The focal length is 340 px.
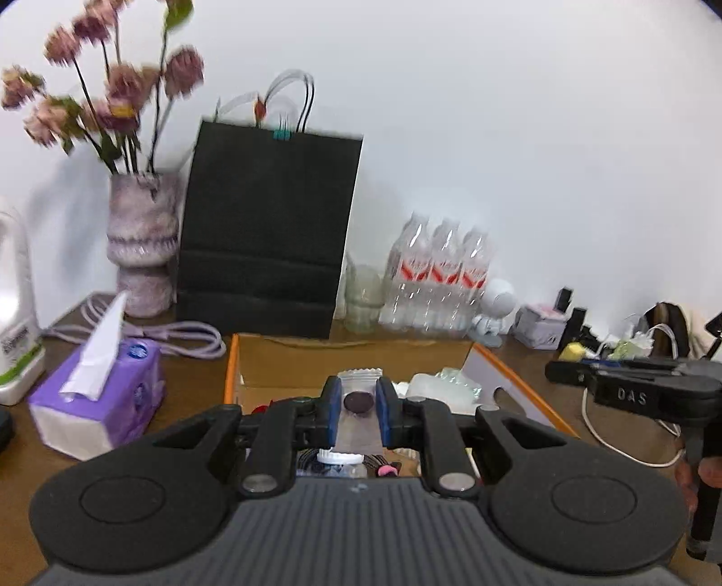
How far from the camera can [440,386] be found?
1.052 ft

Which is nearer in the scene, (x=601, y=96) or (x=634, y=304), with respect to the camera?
(x=601, y=96)

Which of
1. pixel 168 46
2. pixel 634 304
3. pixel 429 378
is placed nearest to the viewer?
pixel 429 378

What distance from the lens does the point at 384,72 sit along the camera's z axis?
1.667ft

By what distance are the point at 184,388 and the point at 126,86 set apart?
0.388 meters

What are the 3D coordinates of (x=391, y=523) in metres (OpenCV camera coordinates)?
(0.005, 0.038, 0.049)

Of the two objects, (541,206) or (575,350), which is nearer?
(575,350)

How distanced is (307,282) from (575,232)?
64.0 centimetres

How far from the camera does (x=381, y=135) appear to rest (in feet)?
1.817

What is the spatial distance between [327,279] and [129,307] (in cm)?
34.5

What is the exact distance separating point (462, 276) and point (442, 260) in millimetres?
52

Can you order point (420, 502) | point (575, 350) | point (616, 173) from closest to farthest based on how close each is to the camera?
point (420, 502)
point (575, 350)
point (616, 173)

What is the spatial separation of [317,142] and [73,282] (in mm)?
598

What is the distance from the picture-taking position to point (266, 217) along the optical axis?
1.545 ft

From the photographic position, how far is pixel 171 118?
1.552 feet

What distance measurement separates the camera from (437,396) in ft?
1.013

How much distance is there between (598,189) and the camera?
2.147 ft

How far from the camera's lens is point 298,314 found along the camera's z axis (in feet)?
1.717

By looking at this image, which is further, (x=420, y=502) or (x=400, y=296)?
(x=400, y=296)

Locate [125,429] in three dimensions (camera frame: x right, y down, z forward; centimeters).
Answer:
(-20.6, 11.1, 22.8)

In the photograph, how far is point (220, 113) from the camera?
1.460ft

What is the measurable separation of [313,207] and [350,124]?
0.192 metres

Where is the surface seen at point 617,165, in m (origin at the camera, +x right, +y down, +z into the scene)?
(0.668, -0.358, 0.637)
